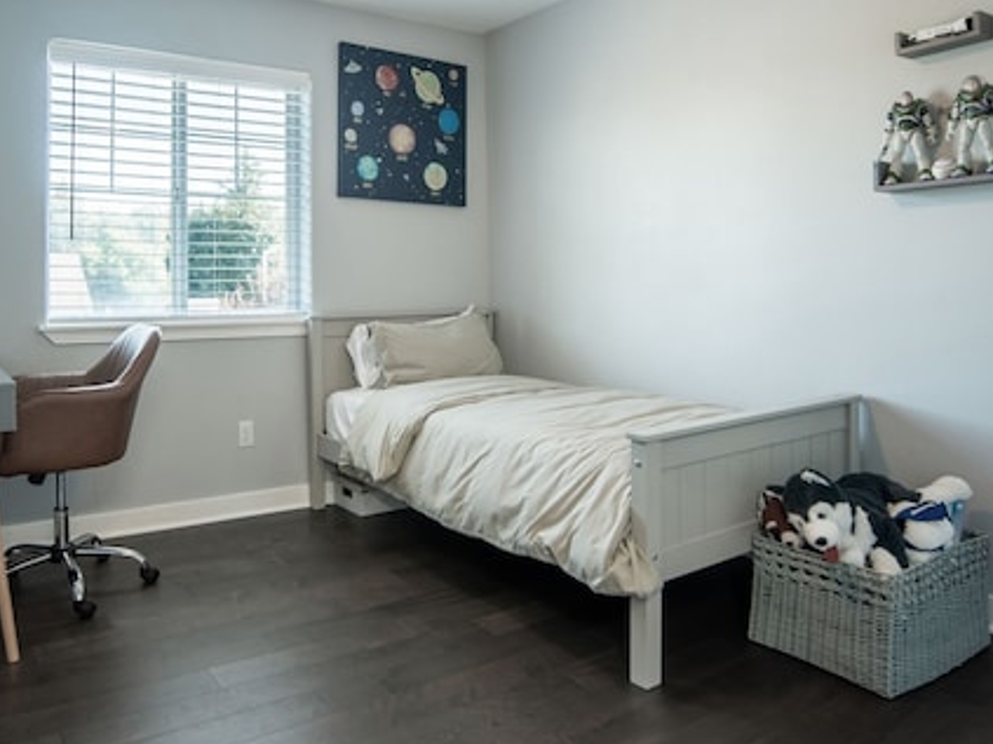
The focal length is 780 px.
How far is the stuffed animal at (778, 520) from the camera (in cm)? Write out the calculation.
Opposite edges: (770, 484), (795, 547)
True span ≈ 20.5 cm
Apparent span = √((795 - 770)² + (547 - 484)²) = 68 px
Distance = focal length × true span / apparent span = 780 × 20.5 / 68 = 235.1 cm
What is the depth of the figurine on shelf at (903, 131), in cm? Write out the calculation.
Opposite edges: (906, 90), (898, 182)
True span ≈ 30.9 cm
Apparent span = √((906 - 898)² + (182 - 90)²) = 92 px
Distance = focal length × true span / apparent span = 780 × 30.9 / 92 = 262.0 cm
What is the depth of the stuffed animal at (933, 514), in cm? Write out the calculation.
Opposite edges: (901, 533), (973, 493)
True span ≈ 23.8 cm
Apparent span = √((973 - 901)² + (533 - 493)²) = 82 px
Distance = focal length × true span / apparent span = 780 × 23.8 / 82 = 226.4 cm
